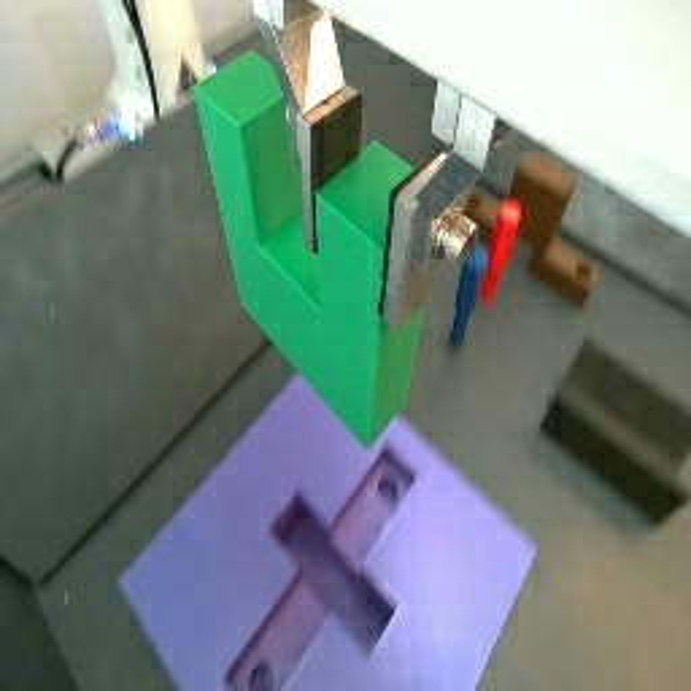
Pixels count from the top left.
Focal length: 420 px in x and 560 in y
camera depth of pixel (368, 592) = 33.3 centimetres.
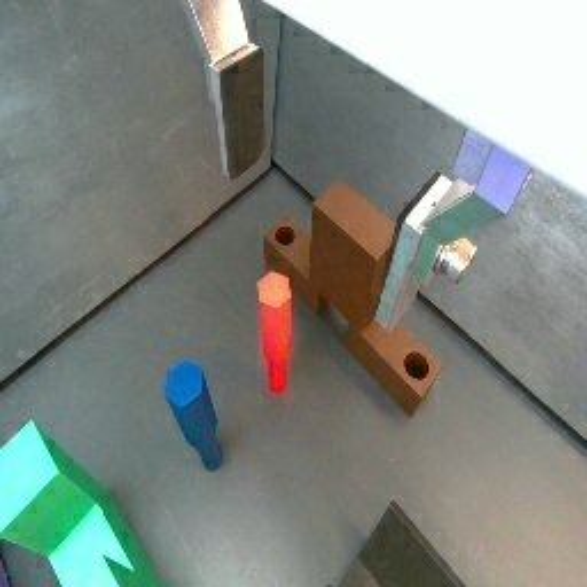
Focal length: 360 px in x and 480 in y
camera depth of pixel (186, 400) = 19.4 centimetres.
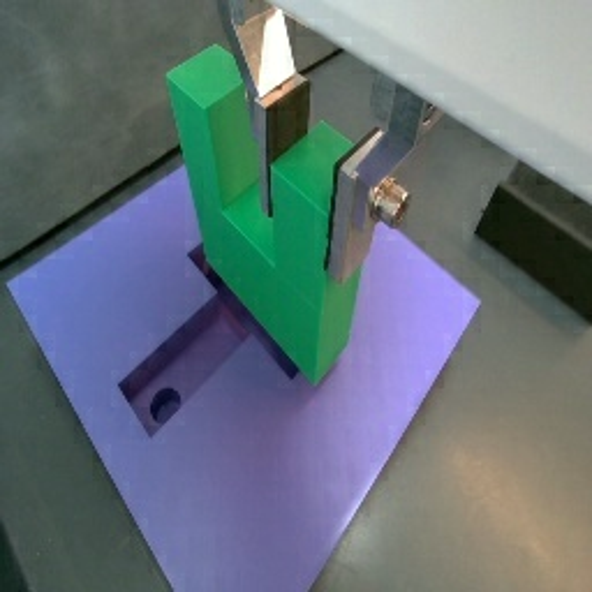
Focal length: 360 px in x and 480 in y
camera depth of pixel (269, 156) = 14.0 centimetres.
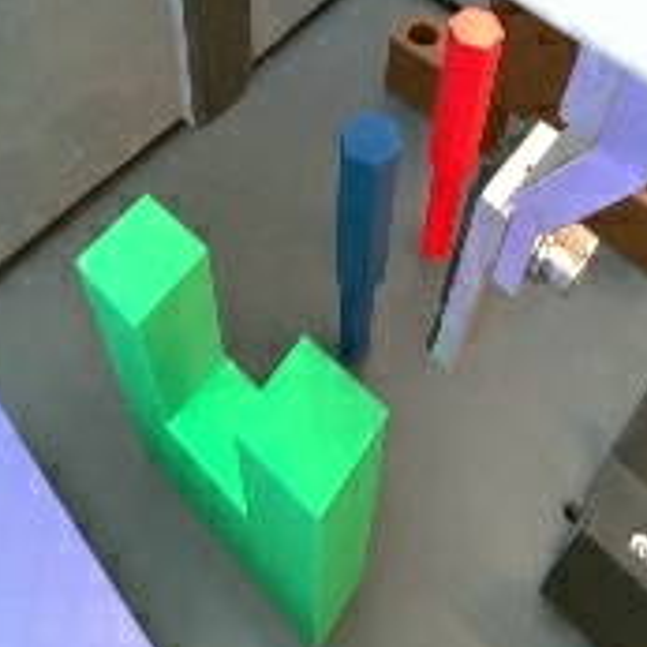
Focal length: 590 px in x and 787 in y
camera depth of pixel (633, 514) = 24.8 centimetres.
